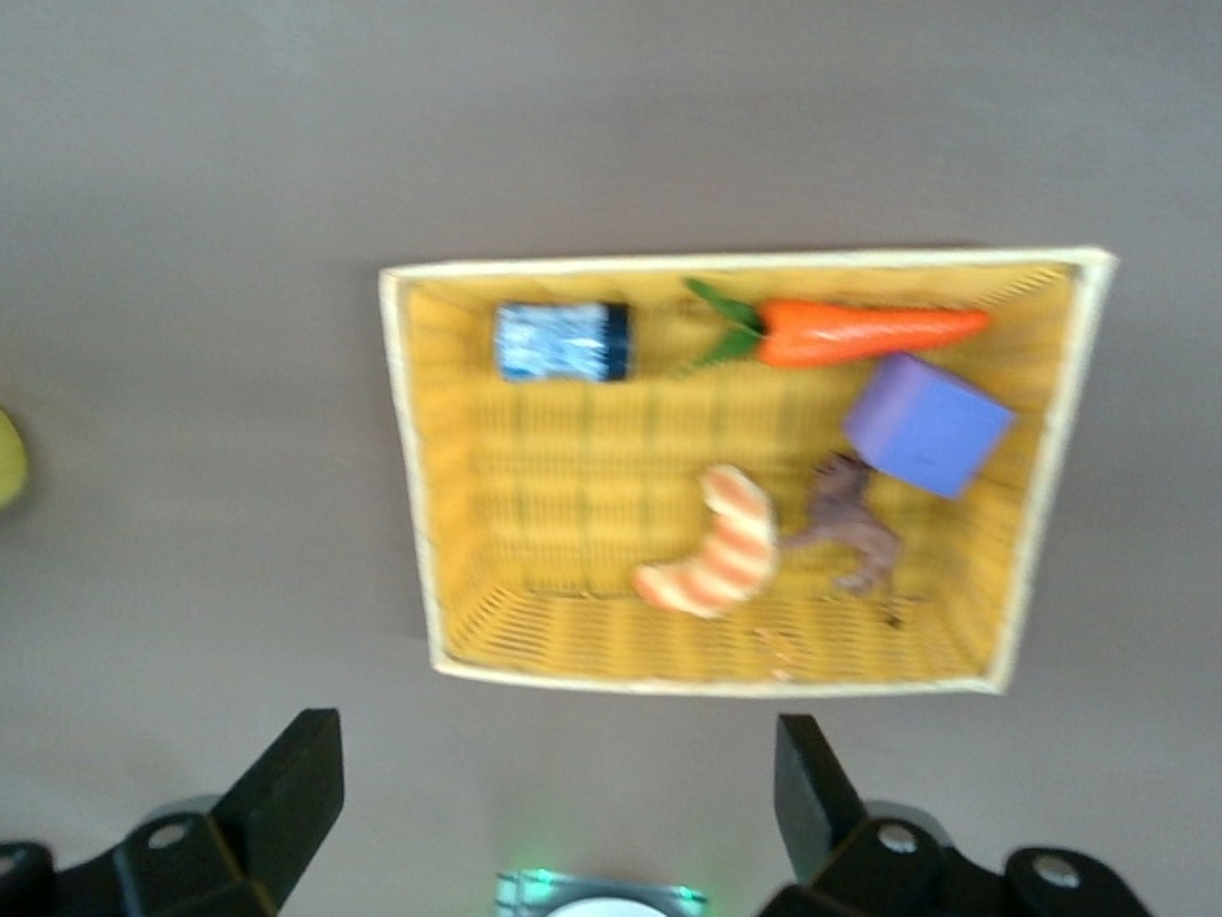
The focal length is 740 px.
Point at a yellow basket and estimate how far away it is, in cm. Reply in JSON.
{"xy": [548, 486], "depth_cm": 51.7}
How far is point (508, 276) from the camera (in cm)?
40.1
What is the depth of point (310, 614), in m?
0.57
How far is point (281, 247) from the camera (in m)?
0.46
